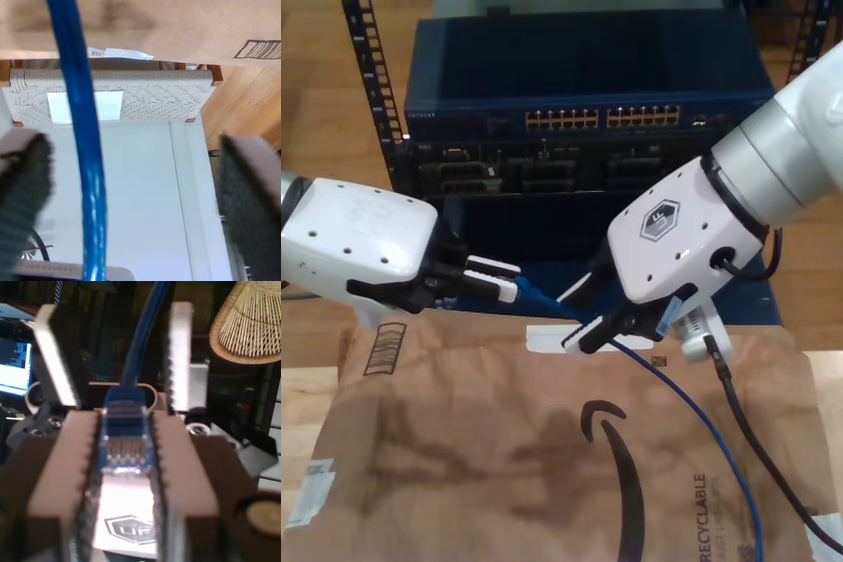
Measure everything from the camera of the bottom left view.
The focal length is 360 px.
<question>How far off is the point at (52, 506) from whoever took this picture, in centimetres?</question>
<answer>Depth: 7.9 cm.</answer>
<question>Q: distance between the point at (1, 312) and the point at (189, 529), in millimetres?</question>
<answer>That's roughly 2027 mm.</answer>
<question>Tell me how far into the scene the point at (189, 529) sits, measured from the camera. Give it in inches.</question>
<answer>I'd say 2.9 in.</answer>
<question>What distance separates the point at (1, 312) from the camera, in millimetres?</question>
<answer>The point at (1, 312) sits about 1865 mm away.</answer>
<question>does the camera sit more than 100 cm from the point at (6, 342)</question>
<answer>Yes</answer>
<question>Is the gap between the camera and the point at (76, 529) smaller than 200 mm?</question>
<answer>Yes</answer>
